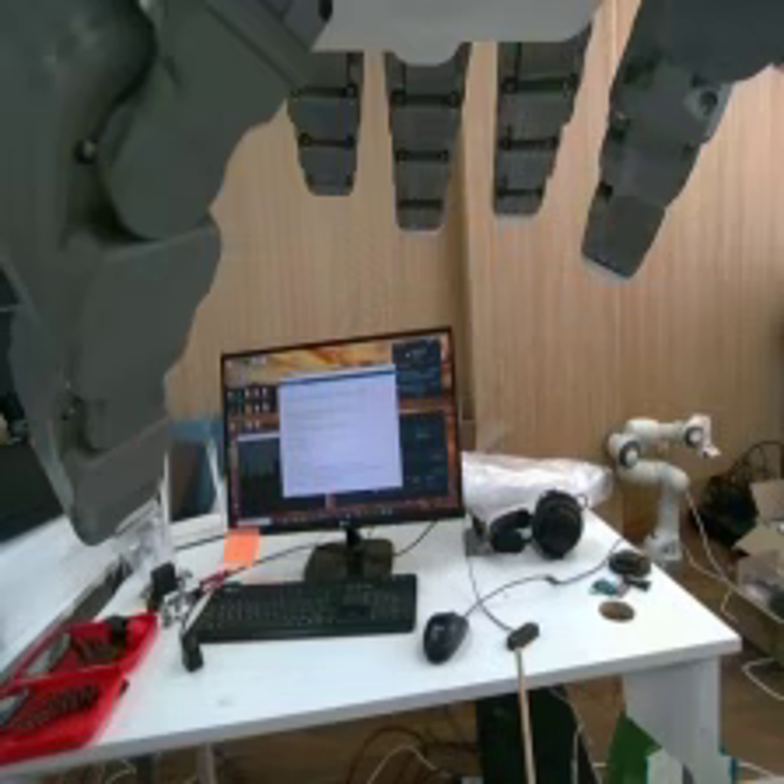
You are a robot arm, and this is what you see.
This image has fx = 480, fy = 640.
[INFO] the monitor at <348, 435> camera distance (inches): 42.5
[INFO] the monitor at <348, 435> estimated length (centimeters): 51.8
